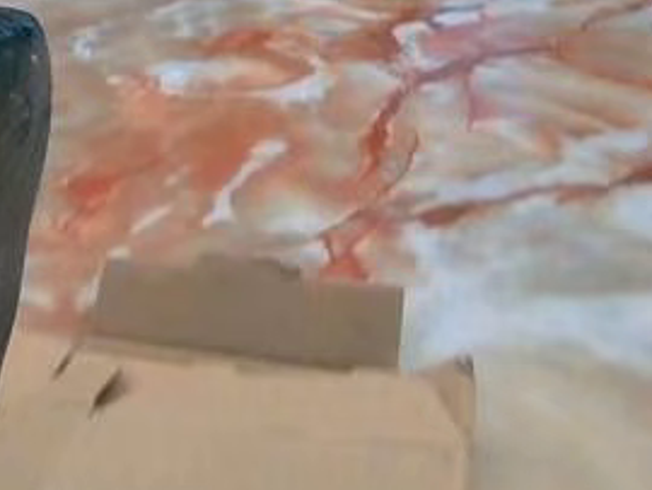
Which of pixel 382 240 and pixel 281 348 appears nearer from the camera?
pixel 281 348

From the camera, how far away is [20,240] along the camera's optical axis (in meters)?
0.089

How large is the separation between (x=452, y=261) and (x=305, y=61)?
0.222 metres

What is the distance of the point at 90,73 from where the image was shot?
0.548m

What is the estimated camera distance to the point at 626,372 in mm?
295

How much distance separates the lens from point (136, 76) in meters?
0.538

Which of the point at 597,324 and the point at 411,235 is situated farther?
the point at 411,235

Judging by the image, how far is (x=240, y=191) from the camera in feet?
1.344

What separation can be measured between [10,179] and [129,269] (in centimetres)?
25.0

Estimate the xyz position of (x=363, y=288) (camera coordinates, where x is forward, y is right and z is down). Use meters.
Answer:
(0.303, 0.011, 0.012)

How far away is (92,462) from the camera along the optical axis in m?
0.276

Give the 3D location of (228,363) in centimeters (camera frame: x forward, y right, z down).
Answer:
(30.9, -3.0, 3.5)

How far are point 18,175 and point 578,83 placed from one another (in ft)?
1.418

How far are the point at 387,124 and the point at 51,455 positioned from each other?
0.236 metres

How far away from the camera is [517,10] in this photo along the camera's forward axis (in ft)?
1.924

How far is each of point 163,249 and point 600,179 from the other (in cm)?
17.4

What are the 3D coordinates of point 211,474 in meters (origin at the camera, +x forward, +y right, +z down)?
(0.269, -0.031, 0.060)

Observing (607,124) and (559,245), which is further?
(607,124)

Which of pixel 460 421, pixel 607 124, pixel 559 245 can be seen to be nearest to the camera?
pixel 460 421

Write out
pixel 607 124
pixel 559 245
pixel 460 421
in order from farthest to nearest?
pixel 607 124 > pixel 559 245 > pixel 460 421

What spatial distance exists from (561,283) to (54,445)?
0.170 meters

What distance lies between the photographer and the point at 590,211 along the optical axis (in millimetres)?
378

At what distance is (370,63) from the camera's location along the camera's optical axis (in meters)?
0.527
